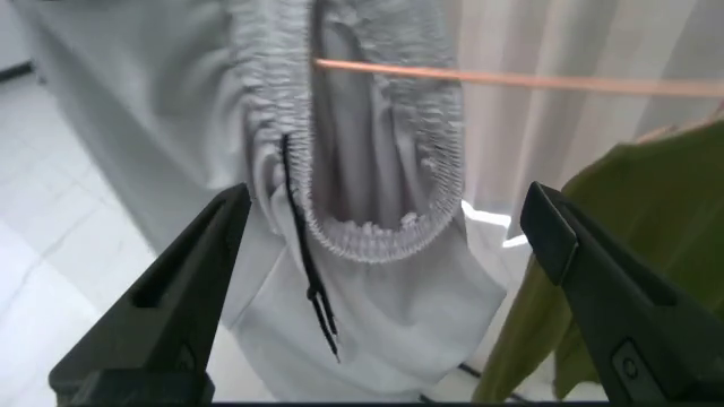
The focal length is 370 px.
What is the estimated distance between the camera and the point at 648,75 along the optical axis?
0.861 metres

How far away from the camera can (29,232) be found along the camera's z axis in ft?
5.323

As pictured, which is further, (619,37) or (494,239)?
(494,239)

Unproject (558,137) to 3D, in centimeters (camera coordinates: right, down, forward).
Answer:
(61.3, -20.8, 109.4)

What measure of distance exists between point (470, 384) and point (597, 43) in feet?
3.226

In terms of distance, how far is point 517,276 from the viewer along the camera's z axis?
127.5 cm

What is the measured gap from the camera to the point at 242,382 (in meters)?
1.096

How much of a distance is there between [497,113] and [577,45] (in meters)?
0.303

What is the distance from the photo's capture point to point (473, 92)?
118.0cm

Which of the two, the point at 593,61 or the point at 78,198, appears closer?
the point at 593,61

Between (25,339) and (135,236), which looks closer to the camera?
(25,339)

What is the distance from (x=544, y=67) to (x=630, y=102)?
9.20 inches

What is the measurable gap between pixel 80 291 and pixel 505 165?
1.667m

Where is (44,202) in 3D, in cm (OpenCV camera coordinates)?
(-157.0, -1.1, 177.9)

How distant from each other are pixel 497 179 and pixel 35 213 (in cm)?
212.0

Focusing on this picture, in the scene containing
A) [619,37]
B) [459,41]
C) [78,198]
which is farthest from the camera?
[78,198]

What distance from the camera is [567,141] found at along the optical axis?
3.575 feet

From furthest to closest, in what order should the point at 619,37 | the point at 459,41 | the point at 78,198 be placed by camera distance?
the point at 78,198, the point at 459,41, the point at 619,37

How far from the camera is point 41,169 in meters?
2.032

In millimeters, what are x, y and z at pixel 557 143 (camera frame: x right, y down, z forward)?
(616, -192, 1106)

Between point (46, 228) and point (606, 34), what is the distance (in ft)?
7.376

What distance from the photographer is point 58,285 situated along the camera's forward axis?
4.609 feet

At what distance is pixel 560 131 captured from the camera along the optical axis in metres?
1.078
